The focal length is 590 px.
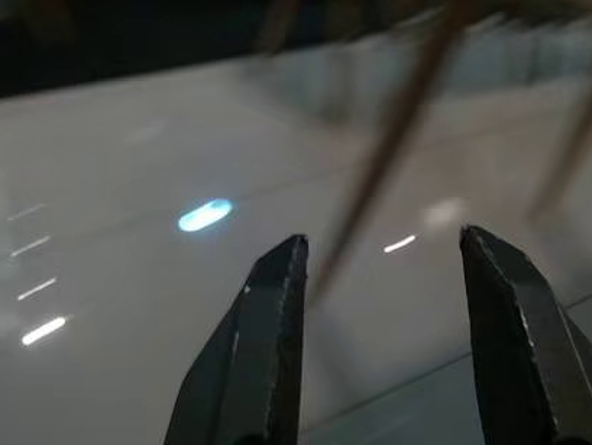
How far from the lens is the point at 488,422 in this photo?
0.086m

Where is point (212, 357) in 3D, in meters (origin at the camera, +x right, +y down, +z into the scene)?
(-0.011, 0.018, 0.081)

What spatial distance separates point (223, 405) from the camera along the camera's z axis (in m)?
0.073

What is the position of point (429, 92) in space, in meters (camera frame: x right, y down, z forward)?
(0.164, -0.160, 0.713)

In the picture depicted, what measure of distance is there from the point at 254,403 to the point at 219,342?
0.012 metres

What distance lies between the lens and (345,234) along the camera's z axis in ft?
2.807

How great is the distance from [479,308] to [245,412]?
0.043 metres

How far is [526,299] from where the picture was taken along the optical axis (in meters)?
0.082

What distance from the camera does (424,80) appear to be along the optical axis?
0.702 meters

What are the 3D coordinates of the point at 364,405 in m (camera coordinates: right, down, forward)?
(0.094, 0.248, 0.826)

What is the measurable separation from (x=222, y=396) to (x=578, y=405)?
0.138ft

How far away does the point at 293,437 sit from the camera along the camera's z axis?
0.284 ft

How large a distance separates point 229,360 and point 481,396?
0.127ft

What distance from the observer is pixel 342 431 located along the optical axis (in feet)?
2.627

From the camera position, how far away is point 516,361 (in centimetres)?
7.8

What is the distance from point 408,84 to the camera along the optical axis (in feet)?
2.362
